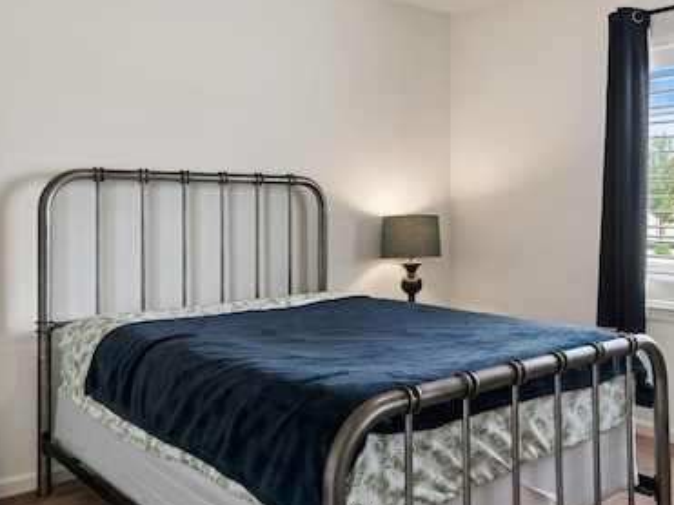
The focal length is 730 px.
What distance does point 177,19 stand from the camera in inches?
142

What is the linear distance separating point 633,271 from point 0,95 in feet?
9.80

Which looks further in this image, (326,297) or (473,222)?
(473,222)

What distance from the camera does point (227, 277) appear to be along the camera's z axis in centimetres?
382

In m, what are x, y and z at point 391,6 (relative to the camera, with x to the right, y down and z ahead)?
(0.34, -1.53, 4.43)

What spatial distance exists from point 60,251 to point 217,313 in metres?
0.73

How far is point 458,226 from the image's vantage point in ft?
15.7

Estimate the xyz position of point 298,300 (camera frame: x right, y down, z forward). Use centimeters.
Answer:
(-18, 23, 363)

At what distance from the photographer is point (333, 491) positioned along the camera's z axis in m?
1.55

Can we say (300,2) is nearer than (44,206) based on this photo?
No

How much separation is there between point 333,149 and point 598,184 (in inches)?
59.8

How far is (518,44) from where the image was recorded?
4266mm

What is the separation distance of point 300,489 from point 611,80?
2.79 metres

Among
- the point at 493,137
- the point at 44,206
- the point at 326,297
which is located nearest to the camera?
the point at 44,206

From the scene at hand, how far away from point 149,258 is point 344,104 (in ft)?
4.77

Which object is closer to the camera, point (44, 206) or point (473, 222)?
point (44, 206)

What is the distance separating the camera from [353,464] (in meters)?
1.63

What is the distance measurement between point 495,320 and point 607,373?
64 centimetres

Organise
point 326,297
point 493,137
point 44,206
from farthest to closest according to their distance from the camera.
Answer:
point 493,137
point 326,297
point 44,206

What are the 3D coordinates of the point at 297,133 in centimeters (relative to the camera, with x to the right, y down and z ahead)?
(-22, -66, 406)

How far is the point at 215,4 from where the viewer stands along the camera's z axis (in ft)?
12.2

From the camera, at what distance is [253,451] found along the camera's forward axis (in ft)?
6.16

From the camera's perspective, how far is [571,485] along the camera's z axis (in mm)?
2247
